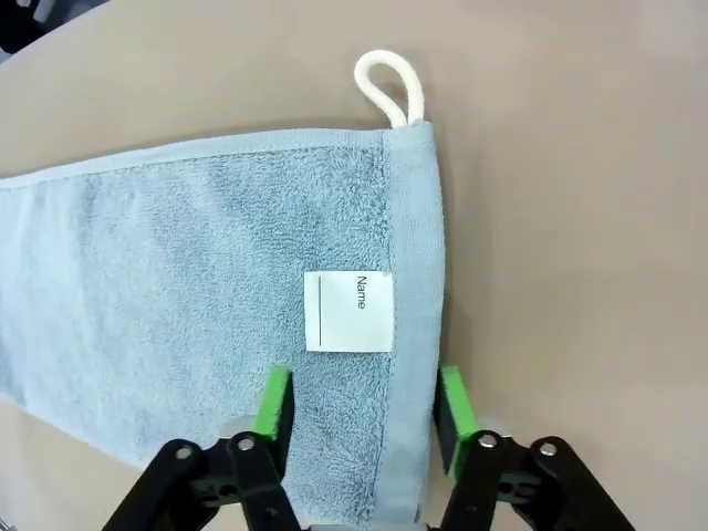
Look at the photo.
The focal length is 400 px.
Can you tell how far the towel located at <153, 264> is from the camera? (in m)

~0.177 m

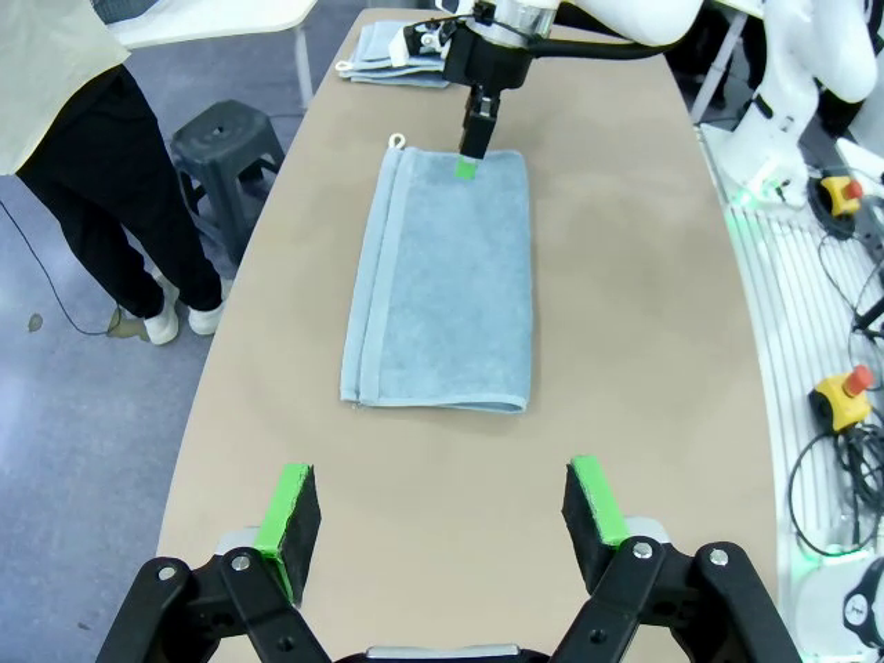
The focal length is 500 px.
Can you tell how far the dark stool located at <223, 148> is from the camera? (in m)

~1.241 m

